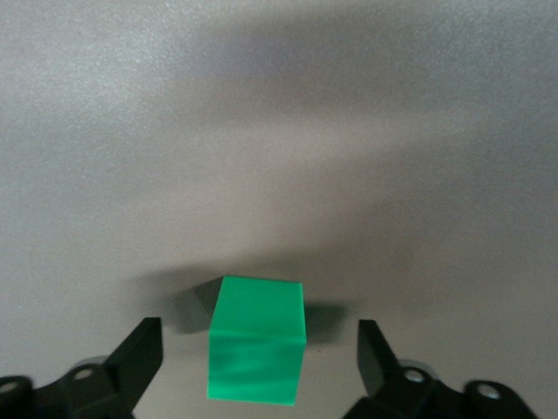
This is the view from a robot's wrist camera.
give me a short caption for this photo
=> green block between black gripper fingers
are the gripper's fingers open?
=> yes, they're spread apart
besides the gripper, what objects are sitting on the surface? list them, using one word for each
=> block
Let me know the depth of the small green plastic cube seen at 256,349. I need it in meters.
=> around 0.118 meters
